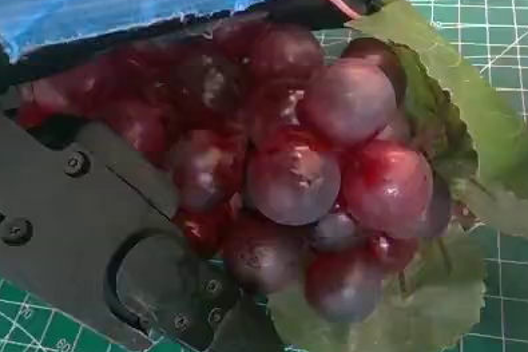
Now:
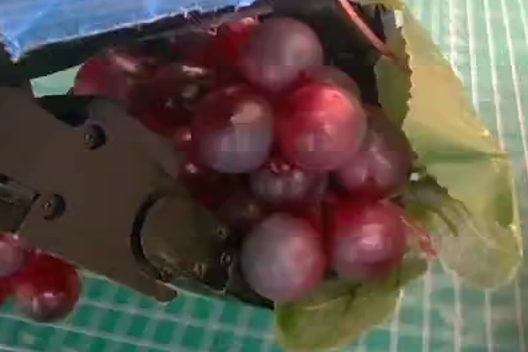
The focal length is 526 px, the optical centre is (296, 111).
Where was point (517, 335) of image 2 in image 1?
[508, 238]
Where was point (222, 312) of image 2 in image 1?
hidden
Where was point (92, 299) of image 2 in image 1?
hidden
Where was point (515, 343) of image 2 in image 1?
[505, 248]
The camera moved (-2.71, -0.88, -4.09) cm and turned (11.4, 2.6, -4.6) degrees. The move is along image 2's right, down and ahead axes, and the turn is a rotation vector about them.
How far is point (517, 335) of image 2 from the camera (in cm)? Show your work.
Same point in image 1: (508, 238)
Lens distortion: small
With the camera's turn undone = (508, 238) rotated by (-11.4, -2.6, 4.6) degrees = (480, 370)
Disparity in x = 480 - 517 = -37 px
Pixels from centre = 480 - 296 = 184 px
Depth = (focal length · move right - pixels from centre · move ahead) / disparity = (526 · (-2.71) - 184 · (-4.09)) / (-37) = (-1425.46 - (-752.56)) / (-37) = -672.9 / (-37) = 18.2 cm
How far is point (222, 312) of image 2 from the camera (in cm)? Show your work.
Same point in image 1: hidden, so can't triangulate
Estimated depth ≈ 18.4 cm
